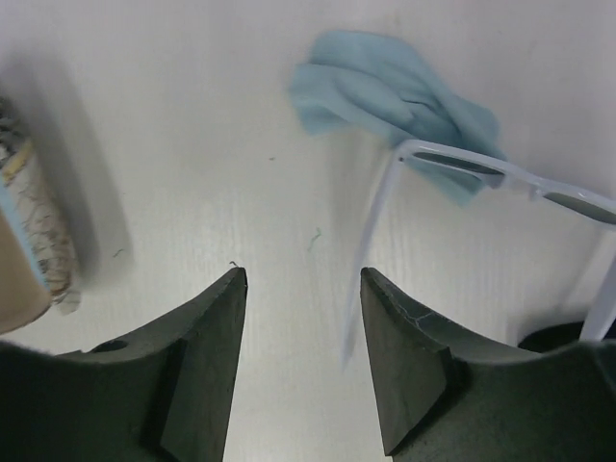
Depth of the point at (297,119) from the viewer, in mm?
around 235 millimeters
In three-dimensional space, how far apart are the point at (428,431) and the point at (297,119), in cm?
around 19.8 centimeters
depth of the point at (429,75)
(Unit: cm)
around 21.4 centimeters
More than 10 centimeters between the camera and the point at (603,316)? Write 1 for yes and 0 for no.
1
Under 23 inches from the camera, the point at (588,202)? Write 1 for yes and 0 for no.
1
